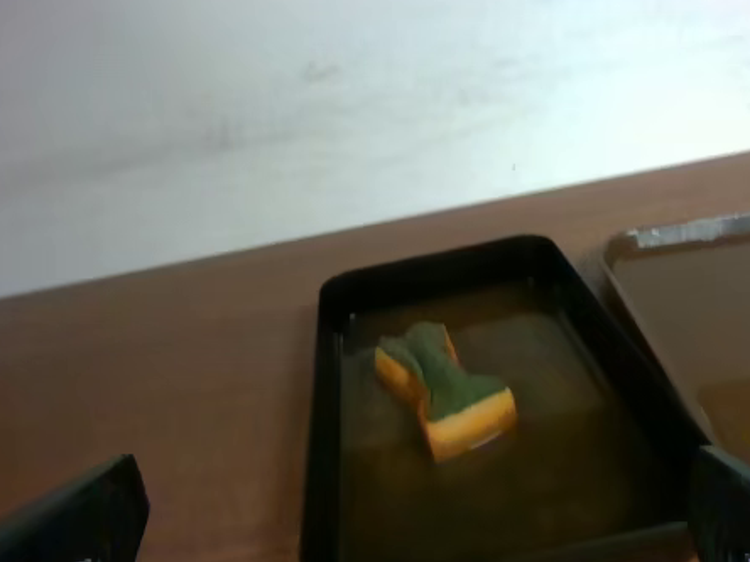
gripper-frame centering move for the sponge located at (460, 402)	2 cm right; 13 cm down
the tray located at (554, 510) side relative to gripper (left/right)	right
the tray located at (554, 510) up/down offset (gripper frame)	15 cm down
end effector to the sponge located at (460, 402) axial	18 cm
